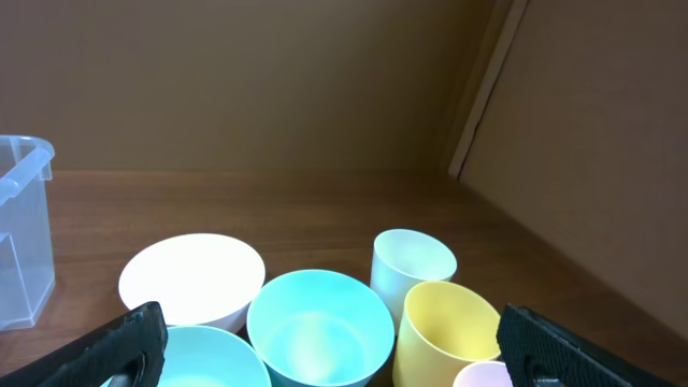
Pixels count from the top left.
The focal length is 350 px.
Could you work out how far sideways the hand must move to line up with the container at (27, 269)?
=> left 25.0 centimetres
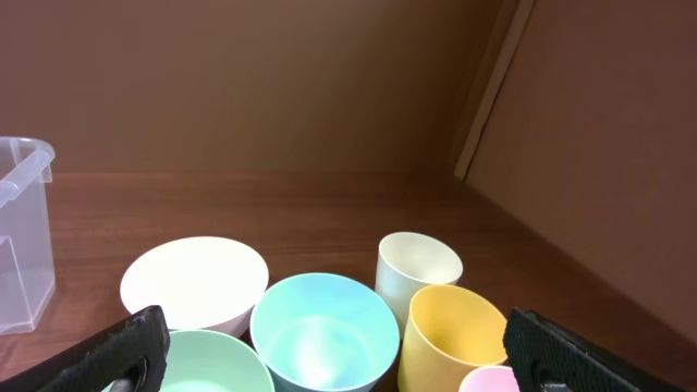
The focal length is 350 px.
Could you work out how far sideways the hand must move to line up with the container at (27, 276)?
=> left 25.0 centimetres
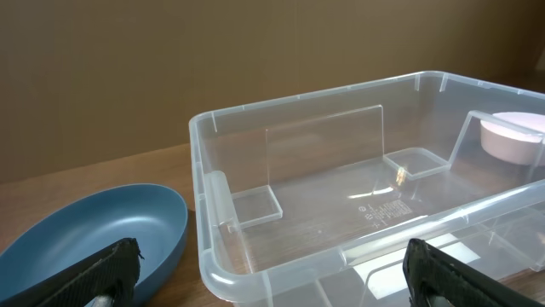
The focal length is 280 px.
Could you work out how far sideways the hand must move to line up with the container at (341, 170)?
=> right 11.1 centimetres
